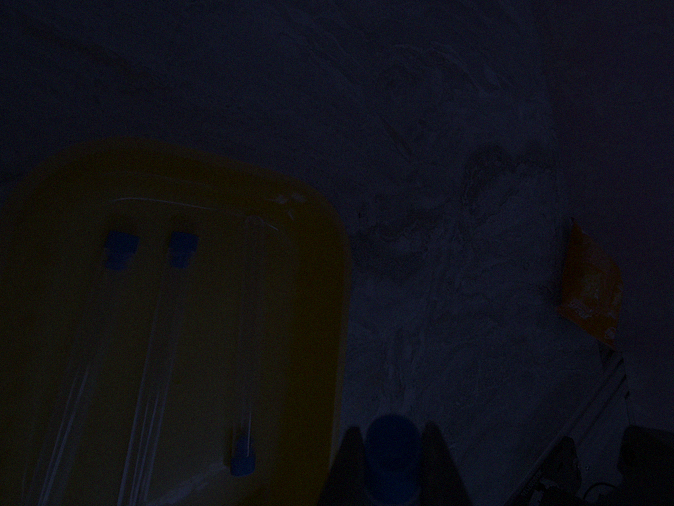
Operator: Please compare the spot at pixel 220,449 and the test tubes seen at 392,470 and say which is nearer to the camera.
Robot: The test tubes seen at 392,470.
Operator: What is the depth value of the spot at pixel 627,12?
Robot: 17.5 inches.
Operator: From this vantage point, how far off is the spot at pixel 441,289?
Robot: 14.5 inches.
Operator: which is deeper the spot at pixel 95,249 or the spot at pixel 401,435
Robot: The spot at pixel 95,249.
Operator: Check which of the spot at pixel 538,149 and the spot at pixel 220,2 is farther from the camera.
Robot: The spot at pixel 538,149.
